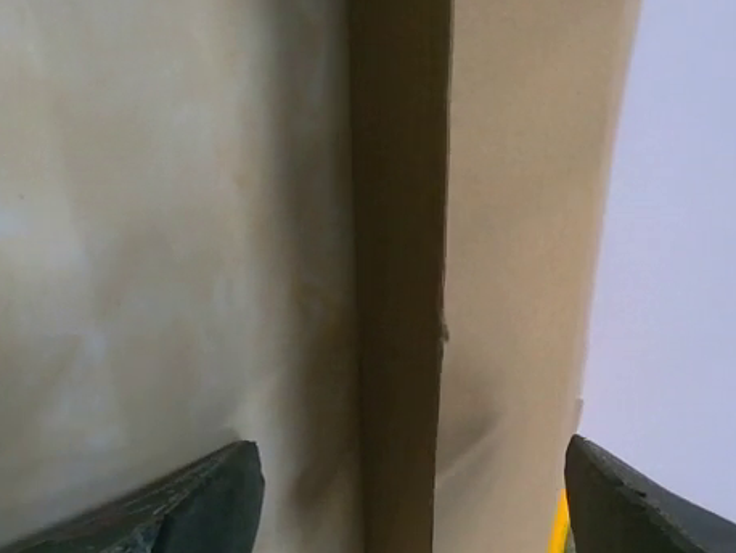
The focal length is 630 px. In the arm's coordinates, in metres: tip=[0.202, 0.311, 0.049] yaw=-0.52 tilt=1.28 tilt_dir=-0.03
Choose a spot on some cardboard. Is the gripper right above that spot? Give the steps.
Cardboard: pixel (487, 77)
Spot straight below the gripper: (413, 450)
Gap right in the image ~ 0.010 m
Gap up in the image ~ 0.081 m
Image right, in the arm's axes = (cos(yaw), sin(yaw)) = (cos(-0.52), sin(-0.52)) = (0.868, -0.497)
Image up, in the arm's axes = (-sin(yaw), cos(yaw)) = (0.497, 0.868)
Move = gap right * image right + gap up * image up = 0.010 * (0.868, -0.497) + 0.081 * (0.497, 0.868) = (0.049, 0.065) m
Target = tip + move = (0.202, 0.311) + (0.049, 0.065) = (0.251, 0.376) m
Length of the move = sqrt(0.049**2 + 0.065**2) = 0.081 m
Lined up (within 0.02 m)? 0.081 >= 0.02, so no
